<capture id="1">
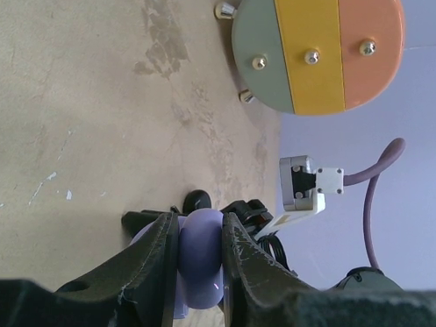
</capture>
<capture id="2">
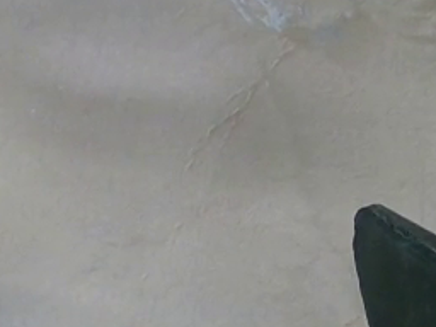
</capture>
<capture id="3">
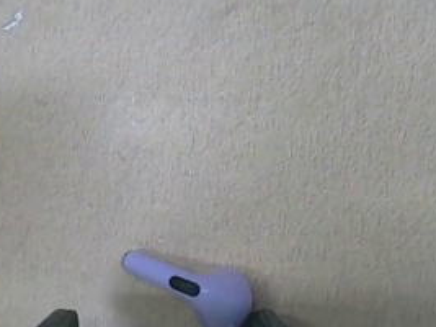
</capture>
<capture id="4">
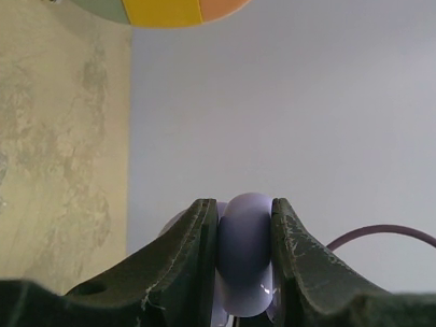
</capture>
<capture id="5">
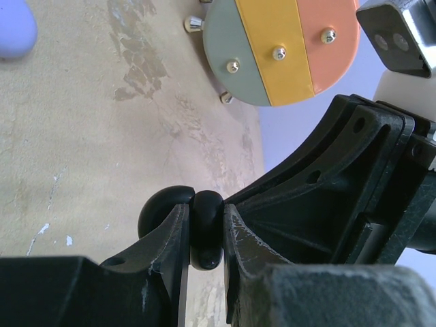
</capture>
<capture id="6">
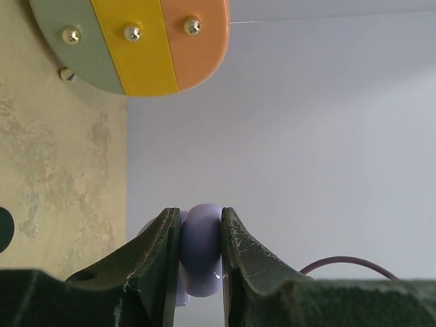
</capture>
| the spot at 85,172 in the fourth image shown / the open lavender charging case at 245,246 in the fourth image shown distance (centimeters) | 49.2 |
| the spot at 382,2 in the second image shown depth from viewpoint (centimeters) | 25.6 |
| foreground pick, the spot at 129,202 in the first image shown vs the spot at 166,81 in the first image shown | spot at 129,202 in the first image shown |
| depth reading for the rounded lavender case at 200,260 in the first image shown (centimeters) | 13.1 |
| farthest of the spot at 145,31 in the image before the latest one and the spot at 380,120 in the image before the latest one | spot at 145,31 in the image before the latest one |
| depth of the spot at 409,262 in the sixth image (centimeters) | 72.4 |
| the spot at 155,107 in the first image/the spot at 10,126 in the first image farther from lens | spot at 155,107 in the first image |
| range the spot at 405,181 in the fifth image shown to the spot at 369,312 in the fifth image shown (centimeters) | 11.3 |
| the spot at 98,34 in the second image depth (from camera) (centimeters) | 26.9 |
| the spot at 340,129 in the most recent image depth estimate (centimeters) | 76.4 |
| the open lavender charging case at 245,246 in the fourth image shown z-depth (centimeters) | 13.4 |
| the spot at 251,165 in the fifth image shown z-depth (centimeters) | 66.0 |
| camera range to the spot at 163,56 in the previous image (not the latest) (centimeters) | 35.8 |
